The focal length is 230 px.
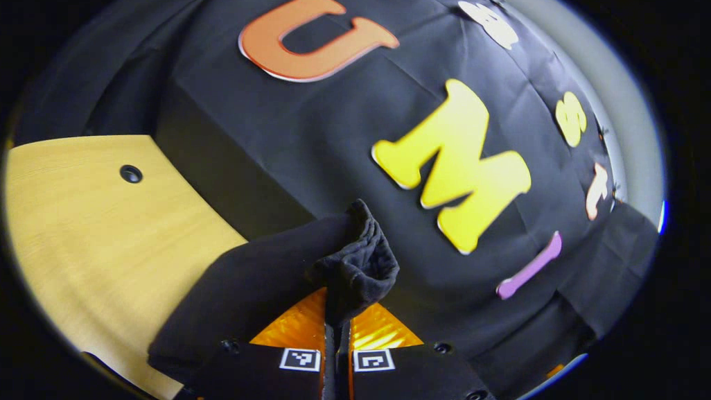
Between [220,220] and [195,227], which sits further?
[220,220]

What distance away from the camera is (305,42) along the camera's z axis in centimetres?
33.8

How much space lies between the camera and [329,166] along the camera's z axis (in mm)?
406

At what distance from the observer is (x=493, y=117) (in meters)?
0.418

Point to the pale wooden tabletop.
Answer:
(95, 238)

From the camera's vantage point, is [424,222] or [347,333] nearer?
[347,333]

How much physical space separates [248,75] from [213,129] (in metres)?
0.147

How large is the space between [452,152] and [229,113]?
46.4 centimetres

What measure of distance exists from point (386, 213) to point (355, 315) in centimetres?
34.6

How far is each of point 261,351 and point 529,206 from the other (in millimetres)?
685

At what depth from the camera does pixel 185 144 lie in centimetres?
36.8

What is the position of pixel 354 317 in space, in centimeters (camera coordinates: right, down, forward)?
(0.0, 7.0, 10.1)

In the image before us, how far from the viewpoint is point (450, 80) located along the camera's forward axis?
0.387m

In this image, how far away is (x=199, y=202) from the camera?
1.302 feet

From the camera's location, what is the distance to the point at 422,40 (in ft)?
1.182

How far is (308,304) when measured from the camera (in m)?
0.111

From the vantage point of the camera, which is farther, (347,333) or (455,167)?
(455,167)

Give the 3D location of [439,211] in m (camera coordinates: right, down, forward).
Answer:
(0.183, 0.027, 0.456)
